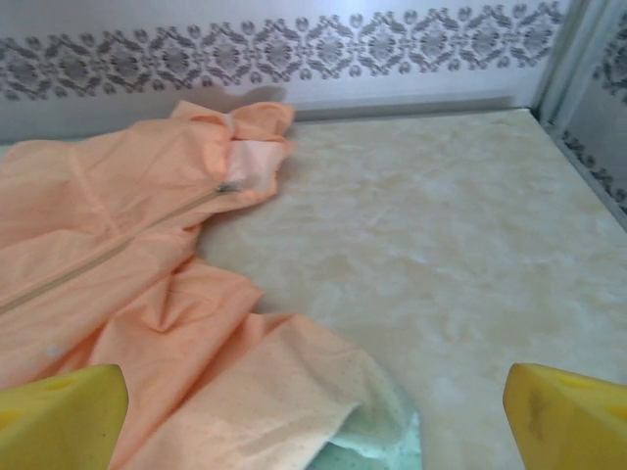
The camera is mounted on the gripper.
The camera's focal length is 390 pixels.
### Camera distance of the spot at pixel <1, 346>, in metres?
0.237 metres.

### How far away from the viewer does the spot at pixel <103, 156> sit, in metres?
0.340 metres.

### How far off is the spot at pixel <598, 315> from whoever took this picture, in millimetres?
274 millimetres.

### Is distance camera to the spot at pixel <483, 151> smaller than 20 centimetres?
Nope.

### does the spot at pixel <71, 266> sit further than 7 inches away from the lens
Yep.

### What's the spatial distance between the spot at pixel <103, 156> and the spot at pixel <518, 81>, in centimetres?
48.0 centimetres.

